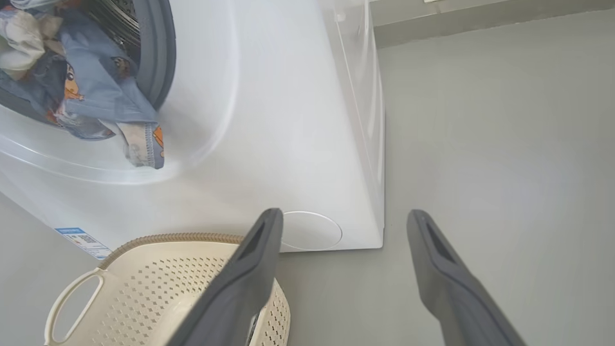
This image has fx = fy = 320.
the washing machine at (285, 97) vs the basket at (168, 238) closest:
washing machine
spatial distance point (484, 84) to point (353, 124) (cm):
56.2
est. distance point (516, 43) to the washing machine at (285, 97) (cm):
81.9
